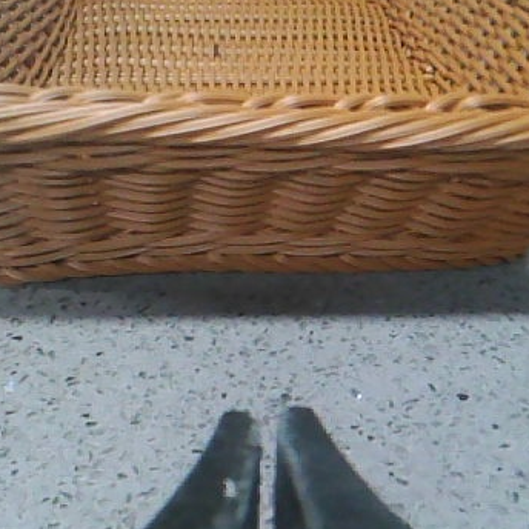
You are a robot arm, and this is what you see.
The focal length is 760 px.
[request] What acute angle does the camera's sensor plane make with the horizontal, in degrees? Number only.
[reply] 56
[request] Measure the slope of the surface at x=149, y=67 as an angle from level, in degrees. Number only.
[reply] 0
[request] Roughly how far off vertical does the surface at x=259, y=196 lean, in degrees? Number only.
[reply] 29
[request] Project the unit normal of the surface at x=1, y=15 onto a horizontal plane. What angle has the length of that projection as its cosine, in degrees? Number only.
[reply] 29
